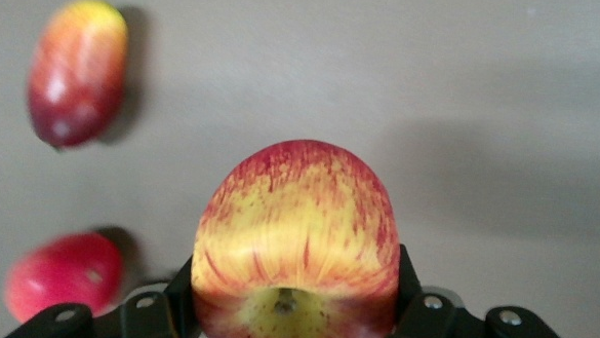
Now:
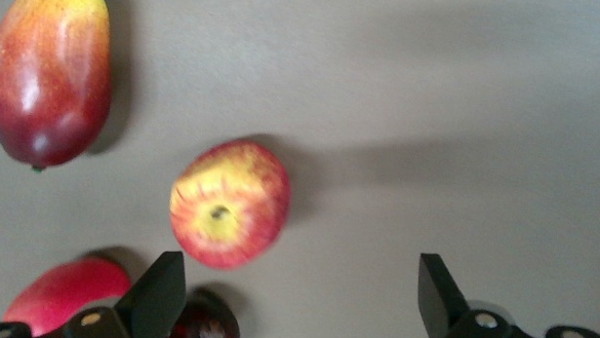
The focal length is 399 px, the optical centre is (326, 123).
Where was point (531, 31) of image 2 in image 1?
[483, 64]
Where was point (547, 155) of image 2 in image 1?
[496, 182]
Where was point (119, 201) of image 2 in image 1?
[122, 187]
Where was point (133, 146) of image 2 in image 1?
[138, 140]
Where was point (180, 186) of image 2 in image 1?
moved
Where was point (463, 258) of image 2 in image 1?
hidden
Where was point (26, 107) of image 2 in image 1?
[52, 98]
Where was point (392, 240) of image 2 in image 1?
hidden
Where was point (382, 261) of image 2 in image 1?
hidden
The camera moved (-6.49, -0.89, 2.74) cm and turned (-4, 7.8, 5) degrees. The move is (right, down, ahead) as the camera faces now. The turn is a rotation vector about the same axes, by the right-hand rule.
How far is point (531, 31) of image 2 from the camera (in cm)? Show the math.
In image 1: (483, 64)
Lens distortion: small
Corrected for the turn = (483, 64) rotated by (4, -7.8, -5) degrees = (418, 27)
Parallax in x = 418 - 531 = -113 px
Pixels from centre = 418 - 326 = 92 px
Depth = (focal length * move right - pixels from centre * move ahead) / parallax = (399 * (-6.49) - 92 * 2.74) / (-113) = (-2589.51 - 252.08) / (-113) = -2841.59 / (-113) = 25.1 cm
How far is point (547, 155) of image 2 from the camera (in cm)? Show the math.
In image 1: (496, 182)
Lens distortion: small
Corrected for the turn = (496, 182) rotated by (4, -7.8, -5) degrees = (437, 140)
Parallax in x = 437 - 547 = -110 px
Pixels from centre = 437 - 326 = 111 px
Depth = (focal length * move right - pixels from centre * move ahead) / parallax = (399 * (-6.49) - 111 * 2.74) / (-110) = (-2589.51 - 304.14) / (-110) = -2893.65 / (-110) = 26.3 cm
